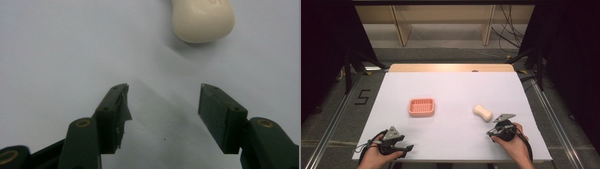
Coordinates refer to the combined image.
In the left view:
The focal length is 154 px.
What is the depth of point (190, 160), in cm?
12.0
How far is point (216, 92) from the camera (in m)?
0.084
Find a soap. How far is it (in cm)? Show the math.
Pixel: (202, 18)
Edge pixels: (172, 21), (234, 21)
Size in pixels = 234 − 172 = 62 px
Real size ≈ 4.8 cm
Depth = focal length × real size ÷ size in pixels = 154 × 4.8 ÷ 62 = 11.9 cm
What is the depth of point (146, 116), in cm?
12.5
